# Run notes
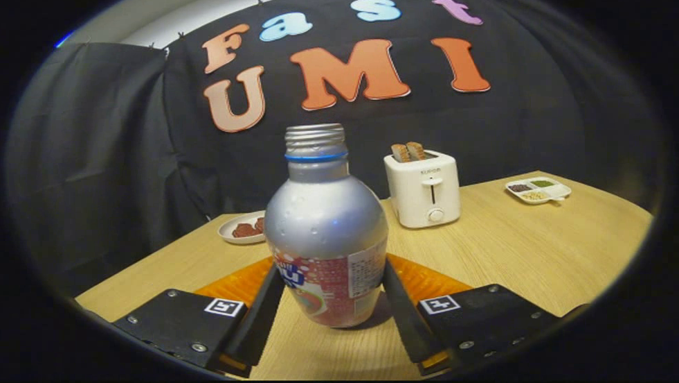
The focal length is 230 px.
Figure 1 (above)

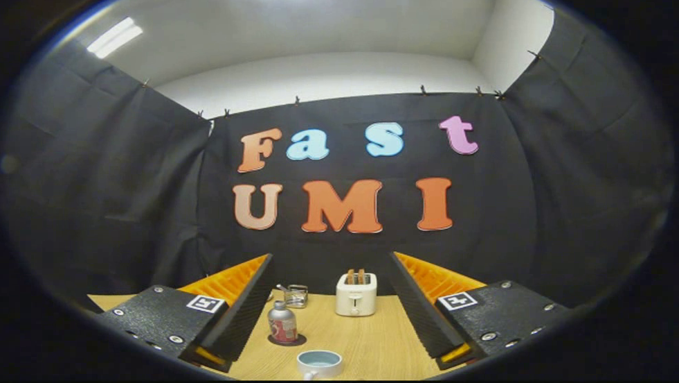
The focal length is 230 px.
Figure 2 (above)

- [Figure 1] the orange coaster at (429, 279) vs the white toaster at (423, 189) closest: The orange coaster
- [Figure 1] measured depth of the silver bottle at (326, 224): 9.7 cm
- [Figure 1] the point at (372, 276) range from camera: 11.9 cm
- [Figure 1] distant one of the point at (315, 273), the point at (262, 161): The point at (262, 161)
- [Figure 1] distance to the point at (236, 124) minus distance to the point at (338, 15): 26.6 cm
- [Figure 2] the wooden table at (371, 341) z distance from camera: 54.7 cm
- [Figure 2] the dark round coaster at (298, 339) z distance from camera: 57.7 cm
